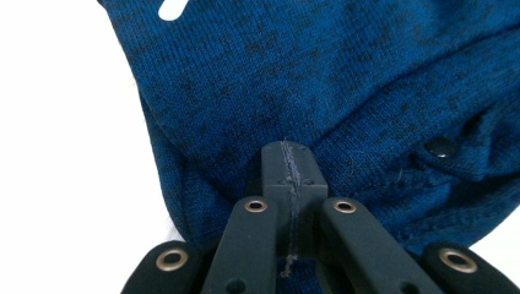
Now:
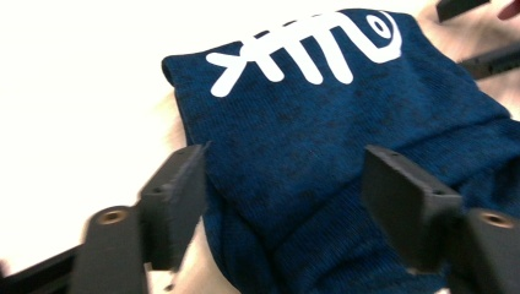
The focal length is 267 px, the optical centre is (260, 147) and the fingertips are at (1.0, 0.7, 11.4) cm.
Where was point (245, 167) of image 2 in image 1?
[207, 115]
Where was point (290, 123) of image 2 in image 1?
[262, 53]
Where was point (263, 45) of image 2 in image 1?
out of view
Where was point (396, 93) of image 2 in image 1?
[399, 3]
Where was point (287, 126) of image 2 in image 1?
[259, 58]
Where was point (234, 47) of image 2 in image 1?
out of view
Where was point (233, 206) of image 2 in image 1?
[196, 165]
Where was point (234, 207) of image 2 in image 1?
[198, 167]
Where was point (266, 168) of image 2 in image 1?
[234, 115]
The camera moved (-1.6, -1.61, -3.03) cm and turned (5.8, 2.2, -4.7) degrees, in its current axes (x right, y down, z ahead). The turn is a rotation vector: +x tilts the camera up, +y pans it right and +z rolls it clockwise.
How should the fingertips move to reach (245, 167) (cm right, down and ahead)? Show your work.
In image 1: (207, 115)
Lens distortion: small
Corrected for the turn = (207, 115) rotated by (-5.8, -2.2, 4.7) degrees = (198, 137)
Shift in x = 198 − 245 = -47 px
Pixels from centre = 198 − 260 = -62 px
Depth = (focal length × move right − pixels from centre × move ahead) ÷ shift = (267 × (-1.6) − (-62) × (-3.03)) ÷ (-47) = (-427.2 − 187.86) ÷ (-47) = -615.06 ÷ (-47) = 13.1 cm
Right of the camera = (x − centre x) × depth ÷ focal length = (245 − 260) × 13.1 ÷ 267 = -0.7 cm
Down from the camera = (y − centre y) × depth ÷ focal length = (167 − 147) × 13.1 ÷ 267 = 1.0 cm
Offset = (right, down, depth) − fingertips = (-0.7, 1.0, 13.1) − (1.0, 0.7, 11.4) = (-1.7, 0.3, 1.7) cm
Between the fingers? no
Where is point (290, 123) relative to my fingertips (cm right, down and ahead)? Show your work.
In image 1: (262, 53)
Lens distortion: small
Corrected for the turn = (262, 53) rotated by (-5.8, -2.2, 4.7) degrees = (258, 82)
Shift in y = 82 − 123 = -41 px
Pixels from centre = 82 − 147 = -65 px
Depth = (focal length × move down − pixels from centre × move ahead) ÷ shift = (267 × (-1.61) − (-65) × (-3.03)) ÷ (-41) = (-429.87 − 196.95) ÷ (-41) = -626.82 ÷ (-41) = 15.3 cm
Right of the camera = (x − centre x) × depth ÷ focal length = (290 − 260) × 15.3 ÷ 267 = 1.7 cm
Down from the camera = (y − centre y) × depth ÷ focal length = (123 − 147) × 15.3 ÷ 267 = -1.4 cm
Offset = (right, down, depth) − fingertips = (1.7, -1.4, 15.3) − (1.0, 0.7, 11.4) = (0.7, -2.1, 3.9) cm
Between the fingers? no
